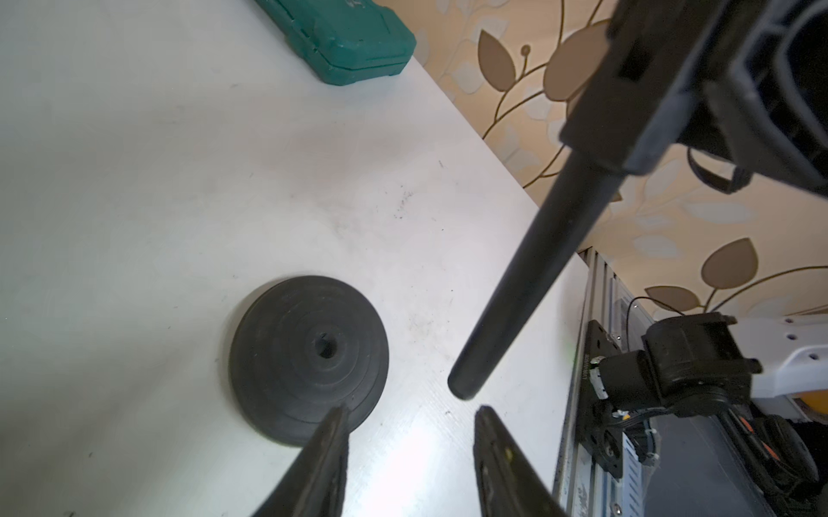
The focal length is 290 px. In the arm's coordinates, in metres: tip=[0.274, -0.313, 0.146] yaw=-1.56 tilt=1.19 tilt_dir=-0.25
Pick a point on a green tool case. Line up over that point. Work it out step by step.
Green tool case: at (352, 38)
Going straight down, the gripper lands at: (302, 453)
Error right in the picture ≈ -0.050 m, after correcting for the viewing angle (in raw pixels, the point is right of the landing spot)
Error up in the picture ≈ 0.380 m
Picture right, in the arm's axes = (cos(yaw), sin(yaw)) = (cos(-1.56), sin(-1.56)) = (0.011, -1.000)
Picture up, in the arm's axes = (-sin(yaw), cos(yaw)) = (1.000, 0.011)
Move = error right × picture right + error up × picture up = -0.050 × (0.011, -1.000) + 0.380 × (1.000, 0.011) = (0.379, 0.054) m
Target = tip + move = (0.274, -0.313) + (0.379, 0.054) = (0.653, -0.259) m
Length of the move = √(0.379² + 0.054²) = 0.383 m
Lined up already (within 0.02 m)? 0.383 ≥ 0.02, so no
